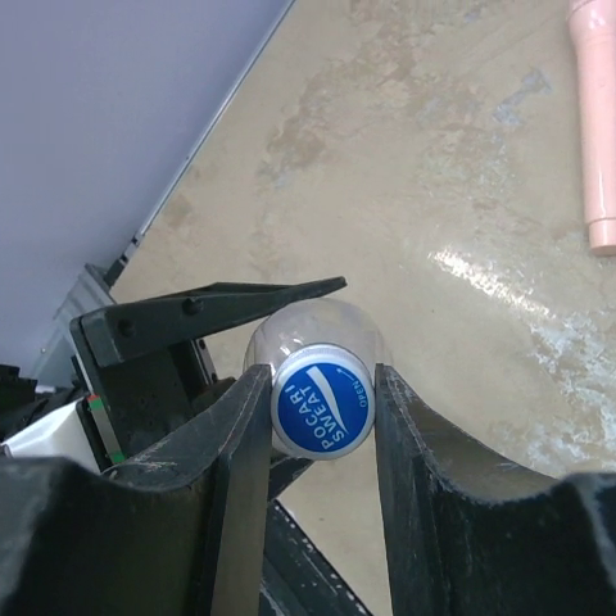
What is the Euclidean distance from the gripper fingertips to the white cap? The gap is 1.5 centimetres.
Is 3 centimetres more than the distance from the fingertips to the bottle at (321, 345)? Yes
